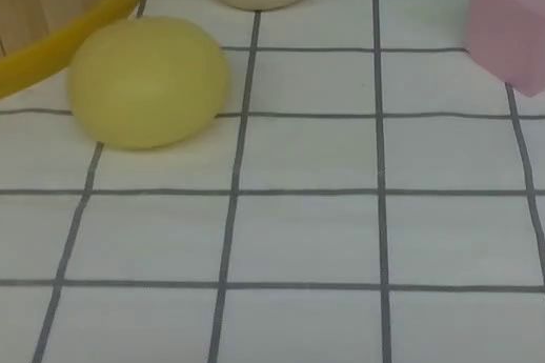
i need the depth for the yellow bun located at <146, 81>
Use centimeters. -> 30.6 cm
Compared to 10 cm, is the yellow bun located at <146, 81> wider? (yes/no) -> no
